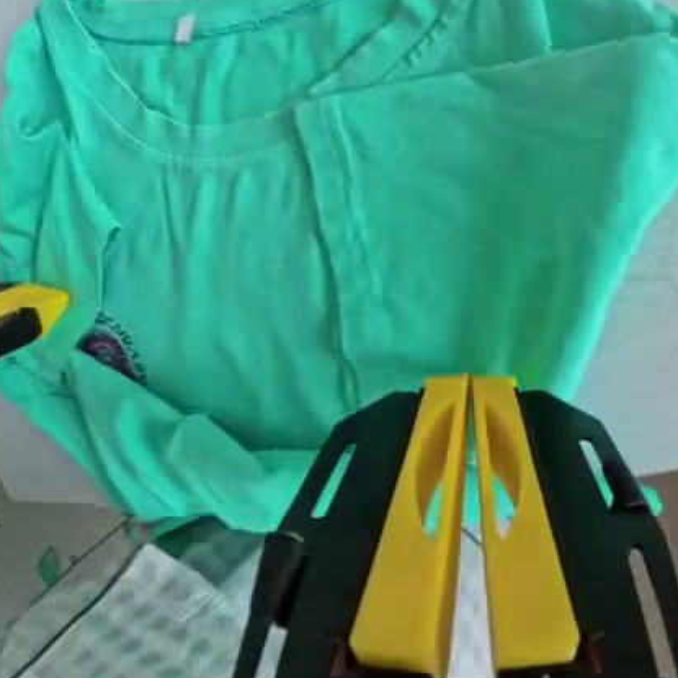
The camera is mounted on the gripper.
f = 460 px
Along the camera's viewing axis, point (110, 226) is 27.1cm out.
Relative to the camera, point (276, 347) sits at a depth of 25.2cm.
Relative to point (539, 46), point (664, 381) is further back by 3.8cm.
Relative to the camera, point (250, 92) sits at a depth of 20.4cm.
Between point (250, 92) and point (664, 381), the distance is 24.2cm.
